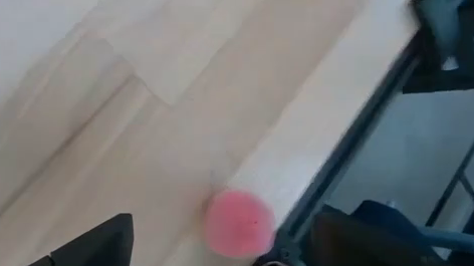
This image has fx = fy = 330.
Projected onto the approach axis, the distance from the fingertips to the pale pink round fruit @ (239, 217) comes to 2.9 cm.
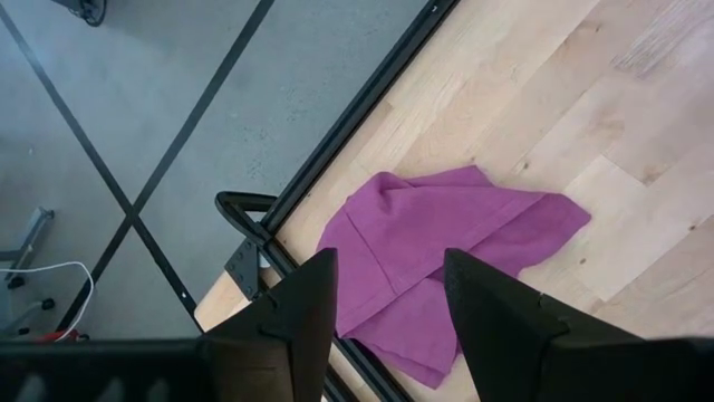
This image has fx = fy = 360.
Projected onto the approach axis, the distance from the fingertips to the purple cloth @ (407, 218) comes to 24.0 cm.
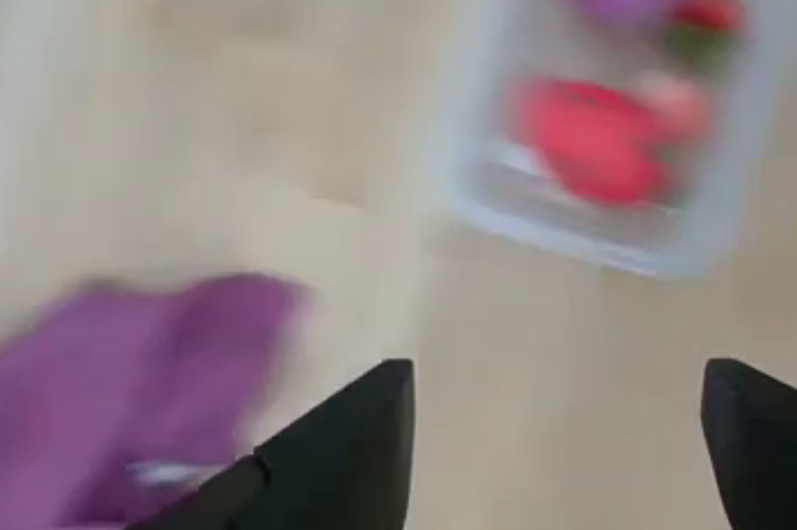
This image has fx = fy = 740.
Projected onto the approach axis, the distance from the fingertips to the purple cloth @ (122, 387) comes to 22.1 cm.
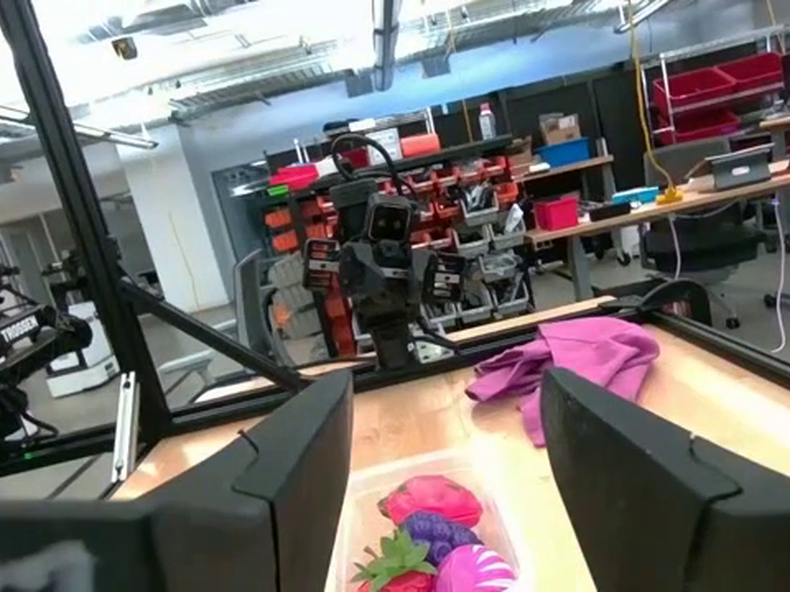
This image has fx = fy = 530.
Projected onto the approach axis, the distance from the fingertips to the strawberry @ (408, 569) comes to 14.5 cm.
